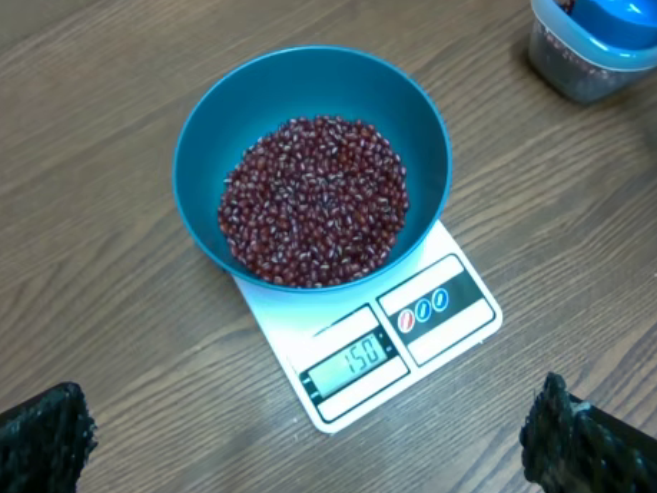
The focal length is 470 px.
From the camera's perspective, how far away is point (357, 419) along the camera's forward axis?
1.052 ft

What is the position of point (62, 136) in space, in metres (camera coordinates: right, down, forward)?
(-0.242, -0.099, 0.413)

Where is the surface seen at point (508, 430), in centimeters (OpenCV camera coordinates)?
(12.2, 12.4, 31.6)

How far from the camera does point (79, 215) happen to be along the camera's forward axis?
1.260ft

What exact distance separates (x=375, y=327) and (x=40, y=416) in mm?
261

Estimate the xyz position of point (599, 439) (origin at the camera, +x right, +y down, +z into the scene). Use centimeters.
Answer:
(4.4, 3.1, 7.6)

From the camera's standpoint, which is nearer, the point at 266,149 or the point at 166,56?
the point at 266,149

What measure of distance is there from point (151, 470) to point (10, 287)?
187mm

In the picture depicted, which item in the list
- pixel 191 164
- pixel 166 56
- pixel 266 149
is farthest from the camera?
pixel 166 56

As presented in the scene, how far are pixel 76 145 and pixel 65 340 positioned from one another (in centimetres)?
17.6

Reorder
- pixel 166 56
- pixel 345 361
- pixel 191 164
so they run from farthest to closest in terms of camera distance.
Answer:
pixel 166 56, pixel 345 361, pixel 191 164

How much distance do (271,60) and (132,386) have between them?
249 mm

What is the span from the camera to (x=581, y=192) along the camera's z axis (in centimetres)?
37.6

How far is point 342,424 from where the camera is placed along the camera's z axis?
30.7 centimetres

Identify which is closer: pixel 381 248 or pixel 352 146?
pixel 381 248

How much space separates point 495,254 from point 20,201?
397mm

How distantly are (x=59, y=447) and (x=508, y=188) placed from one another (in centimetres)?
36.4

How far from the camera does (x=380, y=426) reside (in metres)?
0.319

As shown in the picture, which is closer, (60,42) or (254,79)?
(254,79)

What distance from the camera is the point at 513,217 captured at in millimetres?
370

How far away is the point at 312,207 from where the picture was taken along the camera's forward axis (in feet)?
1.048

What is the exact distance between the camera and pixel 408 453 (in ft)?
1.025

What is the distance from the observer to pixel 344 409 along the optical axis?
30.9 centimetres
